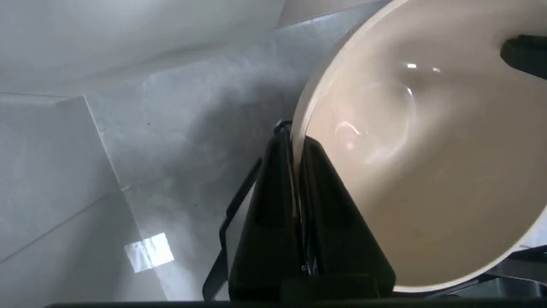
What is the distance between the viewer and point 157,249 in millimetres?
717

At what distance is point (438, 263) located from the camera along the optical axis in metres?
0.15

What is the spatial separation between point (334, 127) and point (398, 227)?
7.3cm

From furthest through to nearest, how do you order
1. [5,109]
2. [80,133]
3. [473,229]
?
[80,133], [5,109], [473,229]

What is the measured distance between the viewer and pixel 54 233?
42.8cm

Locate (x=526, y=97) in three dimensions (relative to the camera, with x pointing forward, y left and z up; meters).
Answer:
(0.147, -0.135, 0.033)

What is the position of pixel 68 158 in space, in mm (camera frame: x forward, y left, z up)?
(494, 367, -1)

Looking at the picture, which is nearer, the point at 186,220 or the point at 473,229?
the point at 473,229

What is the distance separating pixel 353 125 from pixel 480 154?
0.261 feet

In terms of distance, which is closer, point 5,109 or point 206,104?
point 5,109

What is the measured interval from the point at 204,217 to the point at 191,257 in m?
0.12

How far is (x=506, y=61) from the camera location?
0.14 m

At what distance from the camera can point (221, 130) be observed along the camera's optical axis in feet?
2.14

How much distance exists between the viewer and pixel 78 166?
0.52 metres

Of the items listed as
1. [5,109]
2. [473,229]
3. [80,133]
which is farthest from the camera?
[80,133]

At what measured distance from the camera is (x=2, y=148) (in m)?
0.37

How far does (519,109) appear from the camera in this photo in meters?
0.15

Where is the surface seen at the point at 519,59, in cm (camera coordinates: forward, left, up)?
(13.6, -12.1, 4.9)

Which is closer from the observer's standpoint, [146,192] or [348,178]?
[348,178]

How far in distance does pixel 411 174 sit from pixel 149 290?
2.409 feet

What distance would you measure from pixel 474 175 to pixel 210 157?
1.863 feet

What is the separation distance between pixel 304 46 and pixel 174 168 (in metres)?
0.42

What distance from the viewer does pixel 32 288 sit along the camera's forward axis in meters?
0.38
